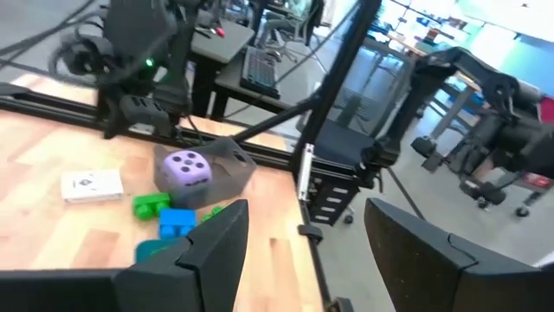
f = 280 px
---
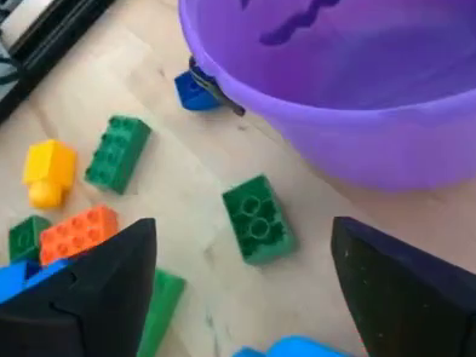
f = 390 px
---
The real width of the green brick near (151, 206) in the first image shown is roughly 44 mm.
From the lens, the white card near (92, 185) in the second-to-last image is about 525 mm away.
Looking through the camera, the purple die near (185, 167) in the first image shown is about 554 mm away.
